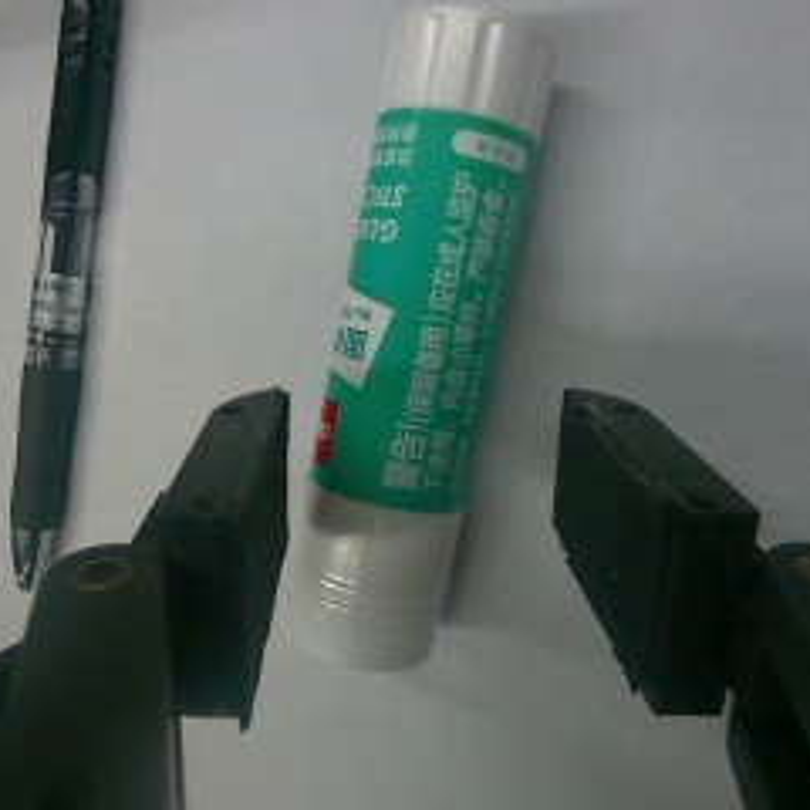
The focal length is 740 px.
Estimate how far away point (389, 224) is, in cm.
10.4
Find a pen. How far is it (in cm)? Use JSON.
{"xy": [48, 393], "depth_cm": 16.5}
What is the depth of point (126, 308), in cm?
16.5
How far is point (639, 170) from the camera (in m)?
0.110
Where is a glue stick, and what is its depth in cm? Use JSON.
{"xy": [474, 62], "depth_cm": 10.1}
